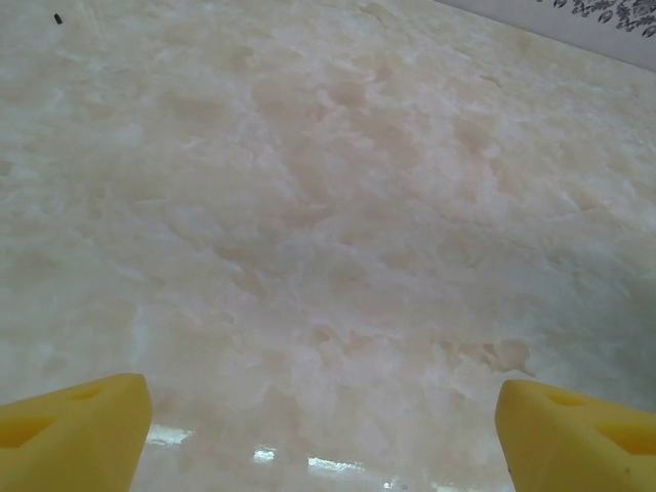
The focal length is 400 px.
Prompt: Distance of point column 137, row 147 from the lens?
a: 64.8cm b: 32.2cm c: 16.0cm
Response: b

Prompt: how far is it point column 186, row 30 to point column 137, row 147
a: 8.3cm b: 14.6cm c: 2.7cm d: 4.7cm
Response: b

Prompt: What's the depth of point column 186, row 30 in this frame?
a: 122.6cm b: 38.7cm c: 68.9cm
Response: b

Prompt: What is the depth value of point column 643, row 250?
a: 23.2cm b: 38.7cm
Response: b

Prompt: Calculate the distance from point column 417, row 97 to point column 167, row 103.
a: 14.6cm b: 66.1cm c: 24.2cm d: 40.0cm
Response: c

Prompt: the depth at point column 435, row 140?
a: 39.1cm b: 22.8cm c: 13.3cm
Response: a

